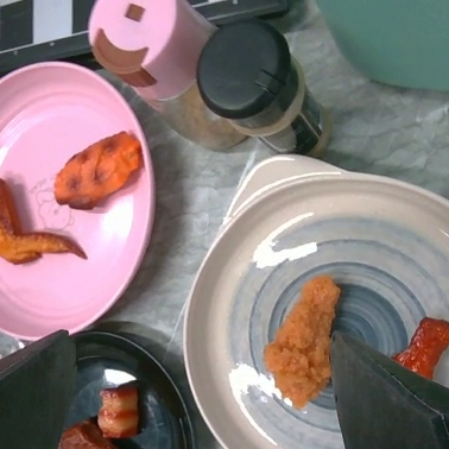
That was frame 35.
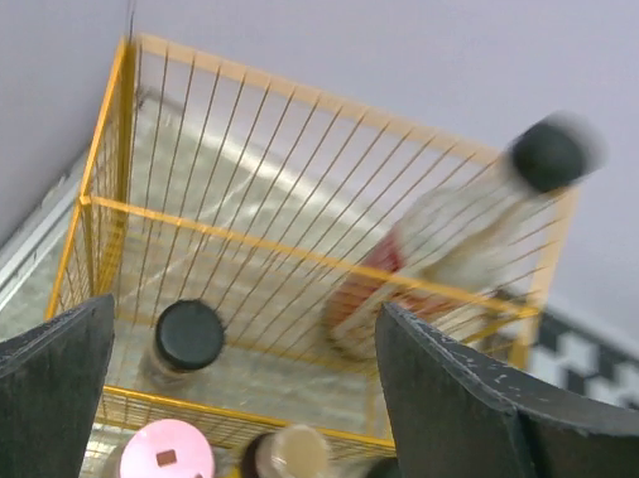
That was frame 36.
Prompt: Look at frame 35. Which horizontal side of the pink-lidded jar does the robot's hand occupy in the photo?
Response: Right

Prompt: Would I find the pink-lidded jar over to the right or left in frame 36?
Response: Left

